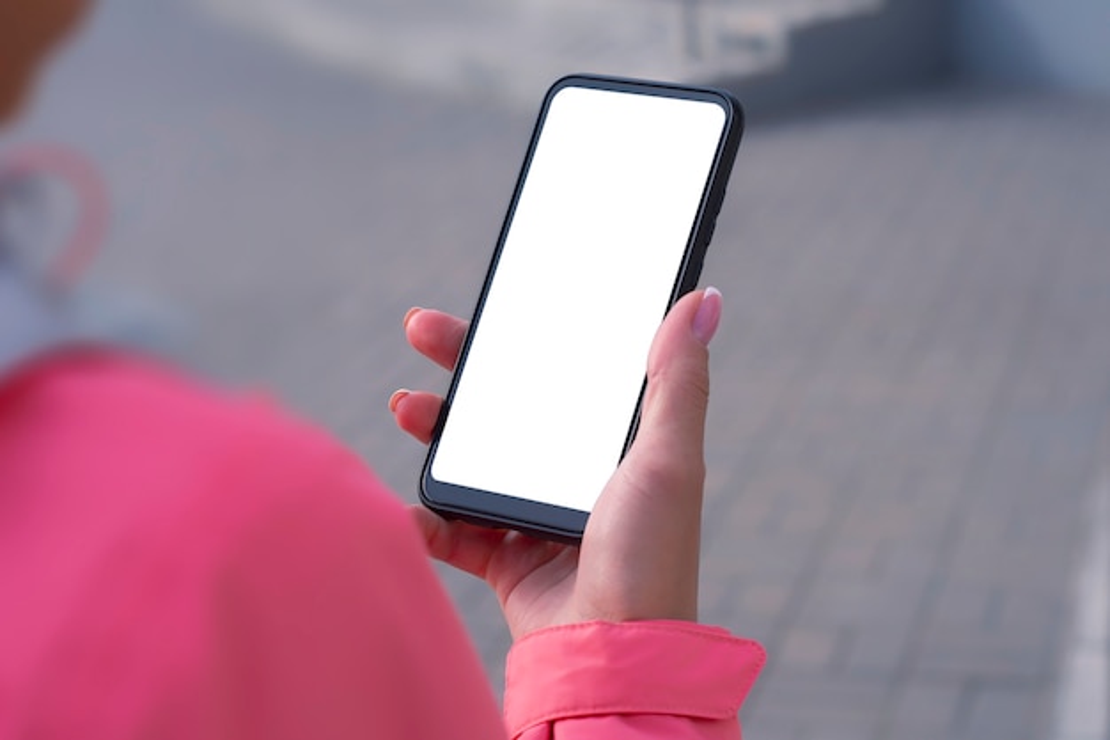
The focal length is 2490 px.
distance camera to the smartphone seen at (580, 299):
93.1 centimetres
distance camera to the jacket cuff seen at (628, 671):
77.3 centimetres
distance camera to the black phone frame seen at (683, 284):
91.6 centimetres
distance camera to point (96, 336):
49.8 centimetres
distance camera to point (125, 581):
51.1 centimetres
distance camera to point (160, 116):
49.6 centimetres
